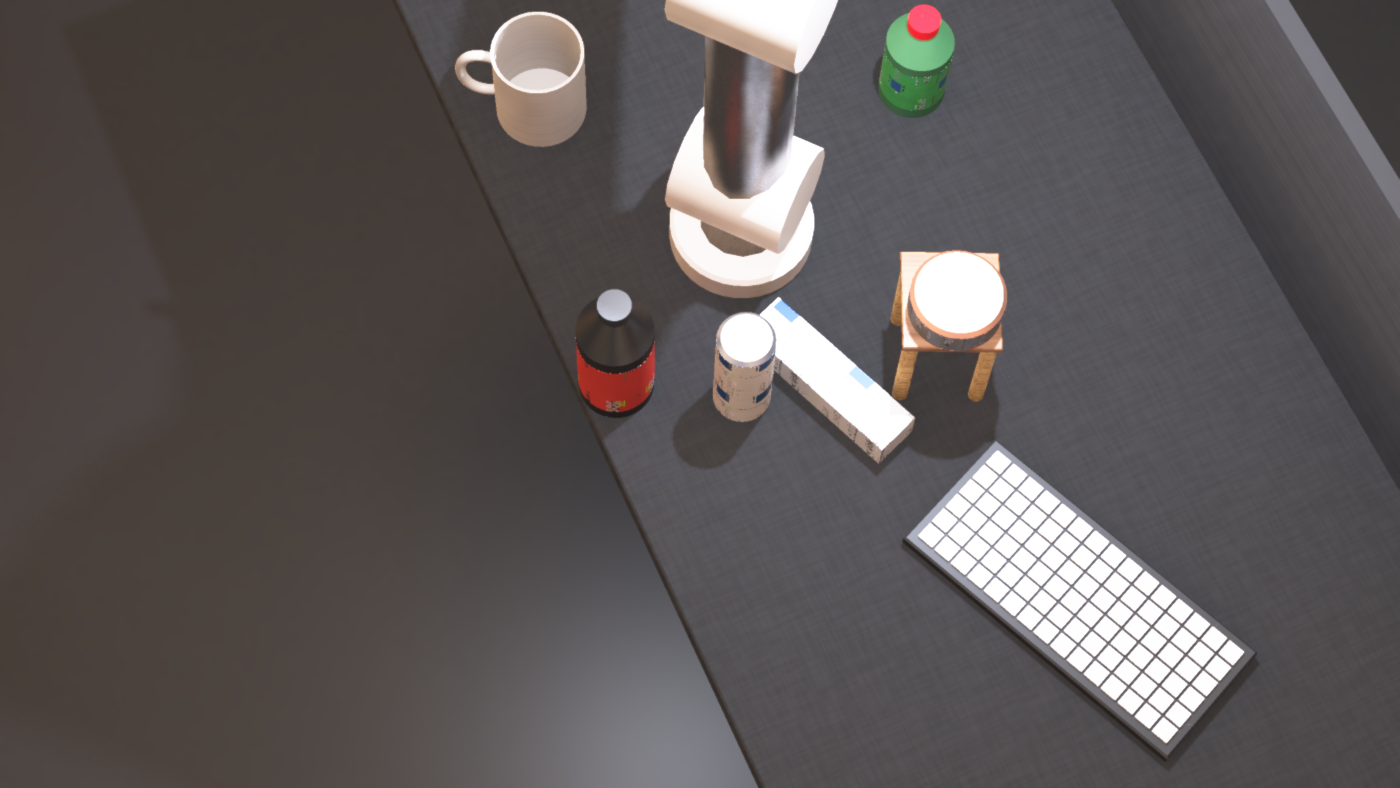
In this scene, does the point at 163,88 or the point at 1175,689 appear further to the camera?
the point at 163,88

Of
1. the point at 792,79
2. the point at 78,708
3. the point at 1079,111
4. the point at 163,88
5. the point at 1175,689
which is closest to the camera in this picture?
the point at 792,79

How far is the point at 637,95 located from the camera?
97.79 inches

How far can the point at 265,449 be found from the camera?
3.060 m

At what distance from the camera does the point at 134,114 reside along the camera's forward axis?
10.602 feet

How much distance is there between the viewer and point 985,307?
87.71 inches

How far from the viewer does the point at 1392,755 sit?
88.34 inches

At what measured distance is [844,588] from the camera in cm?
229.3

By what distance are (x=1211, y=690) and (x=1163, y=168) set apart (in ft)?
1.715

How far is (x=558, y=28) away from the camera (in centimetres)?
241.2

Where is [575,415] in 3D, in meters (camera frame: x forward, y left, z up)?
(3.085, 0.150, -0.026)

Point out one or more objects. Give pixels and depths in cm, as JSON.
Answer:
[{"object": "keyboard", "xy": [1080, 599], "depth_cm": 227.6}, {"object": "can", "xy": [956, 300], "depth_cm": 223.0}]

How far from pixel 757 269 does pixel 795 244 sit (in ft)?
0.145

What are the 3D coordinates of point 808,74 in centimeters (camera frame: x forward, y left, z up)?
(249.7, -10.6, 31.1)

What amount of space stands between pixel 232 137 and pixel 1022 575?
4.489ft

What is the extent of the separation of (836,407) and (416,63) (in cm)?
114.6

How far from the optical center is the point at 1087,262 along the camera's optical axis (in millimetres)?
2424

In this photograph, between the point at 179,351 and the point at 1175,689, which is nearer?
the point at 1175,689
